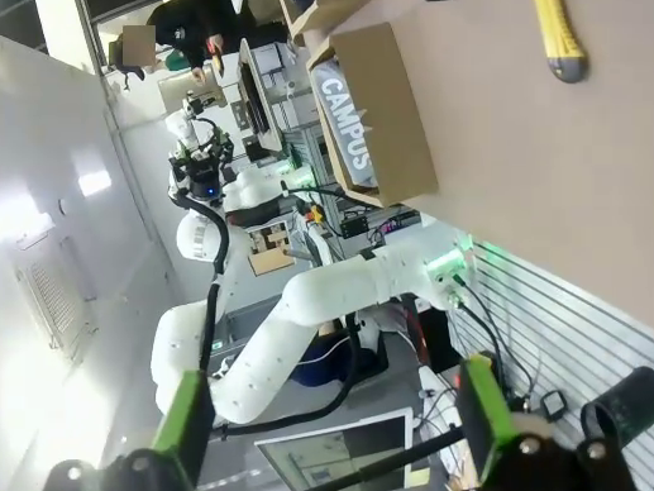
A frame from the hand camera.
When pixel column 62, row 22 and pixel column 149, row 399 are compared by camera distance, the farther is pixel column 62, row 22.
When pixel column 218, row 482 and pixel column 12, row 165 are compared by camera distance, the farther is pixel column 218, row 482.
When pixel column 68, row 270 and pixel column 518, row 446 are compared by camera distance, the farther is pixel column 68, row 270.
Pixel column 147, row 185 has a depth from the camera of 586 centimeters.
